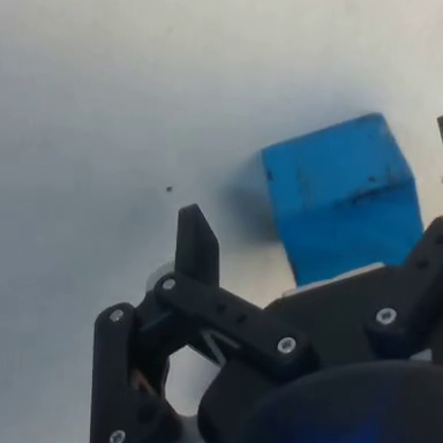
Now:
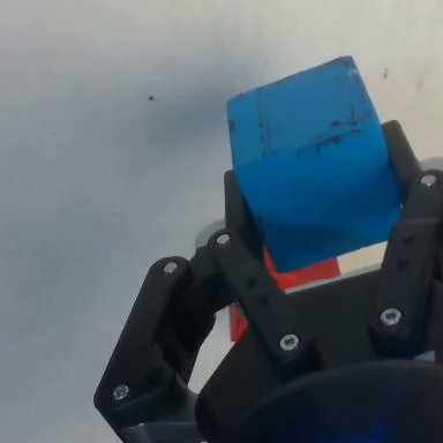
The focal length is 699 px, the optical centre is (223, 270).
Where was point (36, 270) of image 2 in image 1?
[12, 366]
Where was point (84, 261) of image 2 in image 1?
[71, 358]
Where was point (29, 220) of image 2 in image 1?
[8, 314]
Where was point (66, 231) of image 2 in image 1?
[52, 326]
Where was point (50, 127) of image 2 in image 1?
[43, 215]
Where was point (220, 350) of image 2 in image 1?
out of view
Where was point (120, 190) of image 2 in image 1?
[121, 286]
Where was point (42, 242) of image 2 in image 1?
[22, 338]
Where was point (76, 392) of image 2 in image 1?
out of view
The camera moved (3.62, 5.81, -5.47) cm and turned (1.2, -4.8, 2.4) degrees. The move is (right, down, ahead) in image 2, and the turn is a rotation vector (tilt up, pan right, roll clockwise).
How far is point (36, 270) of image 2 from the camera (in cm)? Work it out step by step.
Same point in image 1: (12, 366)
Lens distortion: small
Without the rotation = (12, 366) rotated by (-1.2, 4.8, -2.4) degrees = (78, 386)
Disparity in y = 386 − 270 = 116 px
Pixels from centre = 386 − 270 = 116 px
Depth = (focal length × move down − pixels from centre × move ahead) / disparity = (699 × 5.81 − 116 × (-5.47)) / 116 = (4061.19 − (-634.52)) / 116 = 4695.71 / 116 = 40.5 cm
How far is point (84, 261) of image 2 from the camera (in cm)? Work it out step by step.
Same point in image 1: (71, 358)
Lens distortion: small
Without the rotation = (71, 358) rotated by (-1.2, 4.8, -2.4) degrees = (135, 377)
Disparity in y = 377 − 261 = 116 px
Pixels from centre = 377 − 270 = 107 px
Depth = (focal length × move down − pixels from centre × move ahead) / disparity = (699 × 5.81 − 107 × (-5.47)) / 116 = (4061.19 − (-585.29)) / 116 = 4646.48 / 116 = 40.1 cm
